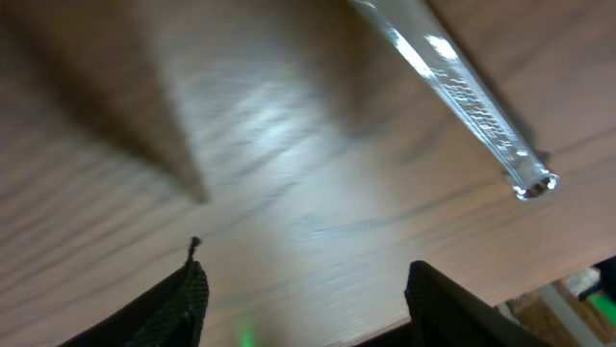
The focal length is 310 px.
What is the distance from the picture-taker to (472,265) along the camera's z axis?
8.37 inches

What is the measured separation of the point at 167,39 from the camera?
7.0 cm

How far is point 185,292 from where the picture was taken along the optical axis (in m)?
0.080

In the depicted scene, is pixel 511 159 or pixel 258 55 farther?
pixel 511 159

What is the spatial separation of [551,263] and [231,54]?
30.2 centimetres

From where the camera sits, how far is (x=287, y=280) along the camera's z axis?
160 millimetres

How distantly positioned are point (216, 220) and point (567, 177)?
0.178 m

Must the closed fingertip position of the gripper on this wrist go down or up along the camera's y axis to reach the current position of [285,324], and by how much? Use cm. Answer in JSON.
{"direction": "down", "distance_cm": 6.2}

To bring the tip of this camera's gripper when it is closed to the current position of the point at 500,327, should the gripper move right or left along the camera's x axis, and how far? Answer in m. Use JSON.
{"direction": "right", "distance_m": 0.039}

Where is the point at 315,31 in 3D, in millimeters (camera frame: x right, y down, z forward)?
(2, -35, 77)

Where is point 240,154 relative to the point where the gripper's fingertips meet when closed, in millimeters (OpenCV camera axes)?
(-20, -40, 3)

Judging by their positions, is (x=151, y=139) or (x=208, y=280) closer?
(x=151, y=139)

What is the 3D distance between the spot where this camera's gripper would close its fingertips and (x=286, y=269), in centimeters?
5.9

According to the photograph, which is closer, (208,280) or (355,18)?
(355,18)

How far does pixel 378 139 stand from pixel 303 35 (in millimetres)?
46

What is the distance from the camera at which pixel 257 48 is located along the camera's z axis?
77mm

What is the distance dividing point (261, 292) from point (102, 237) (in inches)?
3.25

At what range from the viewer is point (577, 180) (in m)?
0.167

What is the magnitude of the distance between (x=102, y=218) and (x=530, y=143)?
0.168m

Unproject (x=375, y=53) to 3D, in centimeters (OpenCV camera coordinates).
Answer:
(1.9, -3.3, 8.6)

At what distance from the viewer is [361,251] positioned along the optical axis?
159 millimetres

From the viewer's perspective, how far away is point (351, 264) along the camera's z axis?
16.6 centimetres

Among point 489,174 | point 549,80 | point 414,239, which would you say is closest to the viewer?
point 549,80

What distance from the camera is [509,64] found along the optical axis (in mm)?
100

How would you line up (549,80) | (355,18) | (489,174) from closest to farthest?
(355,18), (549,80), (489,174)

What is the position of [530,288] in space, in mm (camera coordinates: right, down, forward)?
(214, 110, 293)

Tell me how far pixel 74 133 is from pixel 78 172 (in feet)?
0.044
